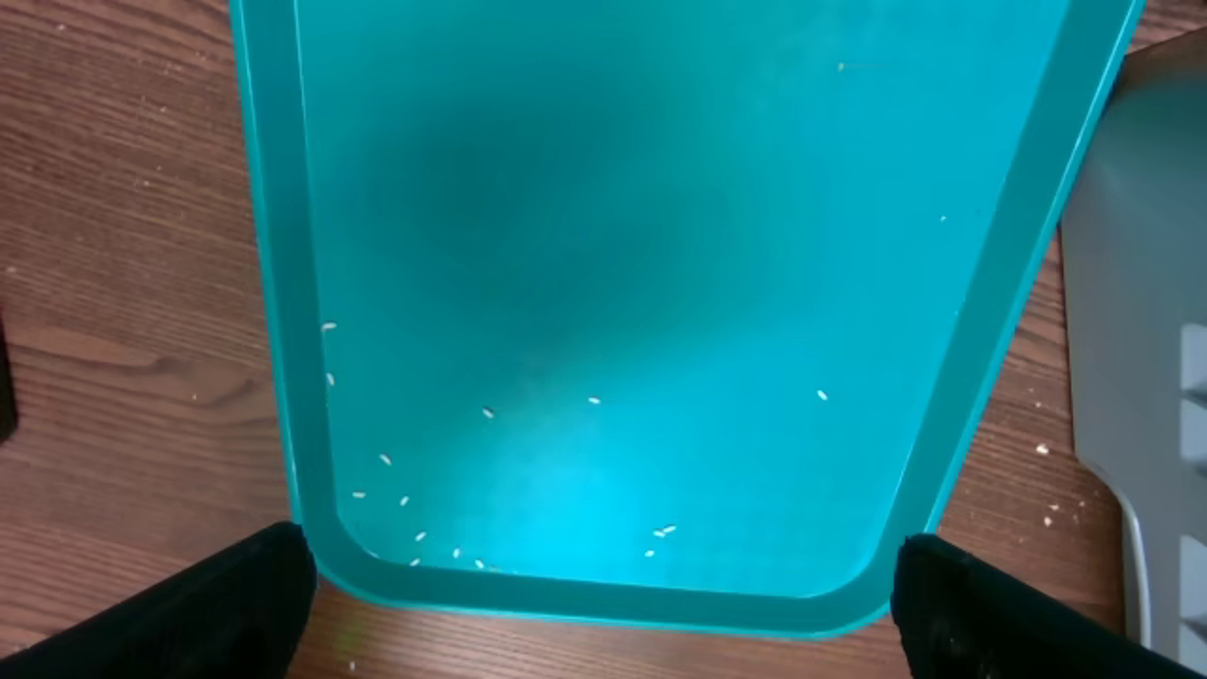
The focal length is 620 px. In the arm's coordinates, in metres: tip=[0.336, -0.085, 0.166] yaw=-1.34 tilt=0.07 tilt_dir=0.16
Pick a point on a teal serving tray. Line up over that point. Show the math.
Teal serving tray: pixel (604, 225)
Going straight down, the gripper lands at: (602, 268)
Gap right in the image ≈ 0.000 m
Gap up in the image ≈ 0.017 m
Image right, in the arm's axes = (cos(yaw), sin(yaw)) = (cos(-1.34), sin(-1.34)) = (0.229, -0.973)
Image up, in the arm's axes = (-sin(yaw), cos(yaw)) = (0.973, 0.229)
Move = gap right · image right + gap up · image up = 0.000 · (0.229, -0.973) + 0.017 · (0.973, 0.229) = (0.017, 0.004) m
New position = tip + move = (0.336, -0.085) + (0.017, 0.004) = (0.353, -0.081) m
Distance to move = √(0.017² + 0.004²) = 0.017 m
Lined up before the move (within 0.02 m)? 0.017 < 0.02, so yes
